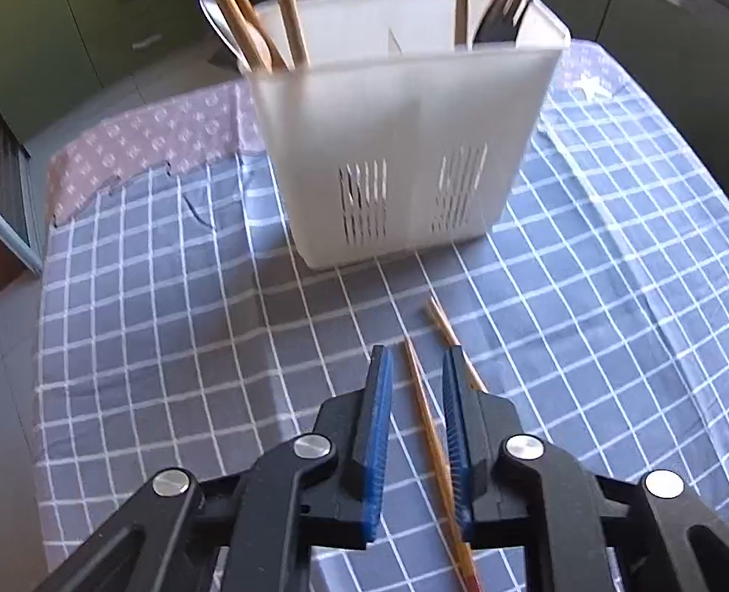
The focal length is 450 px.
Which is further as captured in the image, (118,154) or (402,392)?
(118,154)

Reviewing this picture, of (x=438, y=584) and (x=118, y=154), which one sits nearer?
(x=438, y=584)

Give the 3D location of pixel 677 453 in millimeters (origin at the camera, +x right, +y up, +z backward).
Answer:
(195, -107, -227)

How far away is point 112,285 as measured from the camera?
29.9 cm

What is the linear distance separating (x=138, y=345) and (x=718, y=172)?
938 millimetres

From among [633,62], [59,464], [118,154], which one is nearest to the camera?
[59,464]

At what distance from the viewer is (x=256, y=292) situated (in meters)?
0.29

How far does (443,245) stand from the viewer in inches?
11.94

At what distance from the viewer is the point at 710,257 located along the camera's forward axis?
0.29 m

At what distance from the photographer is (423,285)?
0.29m

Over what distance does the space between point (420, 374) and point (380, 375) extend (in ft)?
0.52

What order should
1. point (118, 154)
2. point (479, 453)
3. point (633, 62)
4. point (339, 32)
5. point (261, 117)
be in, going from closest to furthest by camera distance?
point (479, 453)
point (261, 117)
point (339, 32)
point (118, 154)
point (633, 62)

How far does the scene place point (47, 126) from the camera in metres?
1.34

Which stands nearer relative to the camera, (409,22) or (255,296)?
(409,22)

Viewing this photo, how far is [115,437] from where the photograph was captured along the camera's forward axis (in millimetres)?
250

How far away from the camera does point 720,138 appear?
1.969ft

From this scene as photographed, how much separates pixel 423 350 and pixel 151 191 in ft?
0.82

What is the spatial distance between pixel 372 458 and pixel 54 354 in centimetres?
29.9

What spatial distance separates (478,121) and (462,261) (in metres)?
0.12

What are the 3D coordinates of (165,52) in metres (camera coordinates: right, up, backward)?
(-0.809, 0.915, -1.463)

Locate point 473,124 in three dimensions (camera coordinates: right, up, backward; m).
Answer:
(0.051, 0.081, -0.199)

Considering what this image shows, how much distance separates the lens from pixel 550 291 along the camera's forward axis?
0.28 metres

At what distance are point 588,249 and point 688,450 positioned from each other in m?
0.16
